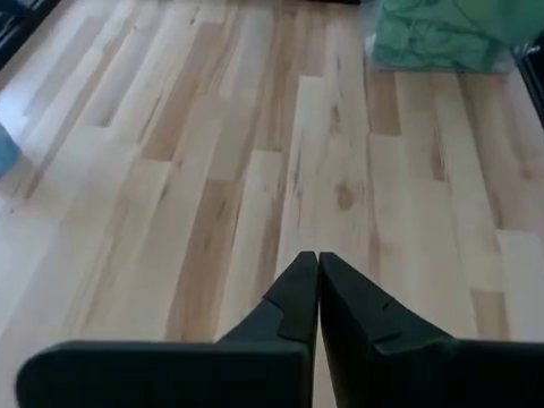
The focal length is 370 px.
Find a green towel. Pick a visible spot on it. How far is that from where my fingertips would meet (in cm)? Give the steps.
Where the fingertips would meet: pixel (321, 271), depth ≈ 11.0 cm
Green towel: pixel (436, 34), depth ≈ 47.8 cm
Ahead = object depth - fingertip depth = 47.8 - 11.0 = 36.8 cm
Right of the fingertips ≈ 18.6 cm
Down from the fingertips ≈ -24.6 cm
Straight-line distance = √(ahead² + right² + down²) = √(36.8² + 18.6² + (-24.6)²) = 48.0 cm
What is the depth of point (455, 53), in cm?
49.9
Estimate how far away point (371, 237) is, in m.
0.370
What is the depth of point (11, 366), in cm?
29.5
